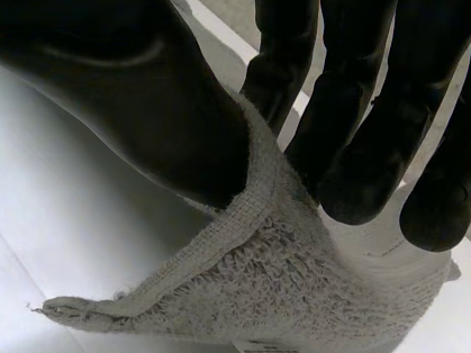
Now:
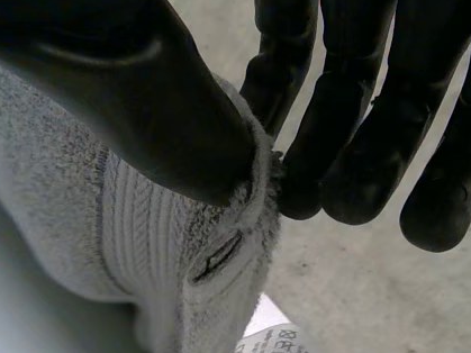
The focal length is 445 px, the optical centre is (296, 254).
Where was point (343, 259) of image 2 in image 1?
out of view
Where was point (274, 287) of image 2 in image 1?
hidden
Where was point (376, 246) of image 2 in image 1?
out of view
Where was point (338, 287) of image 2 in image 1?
out of view
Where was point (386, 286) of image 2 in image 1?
out of view
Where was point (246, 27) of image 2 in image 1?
out of view
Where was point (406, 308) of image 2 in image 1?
out of view
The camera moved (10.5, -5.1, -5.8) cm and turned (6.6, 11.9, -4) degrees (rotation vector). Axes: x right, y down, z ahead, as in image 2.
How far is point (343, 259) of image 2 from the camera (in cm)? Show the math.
Same point in image 1: out of view, so can't triangulate
Estimated depth: about 66.6 cm
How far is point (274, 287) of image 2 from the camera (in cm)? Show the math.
Same point in image 1: hidden, so can't triangulate
Estimated depth: about 70.5 cm
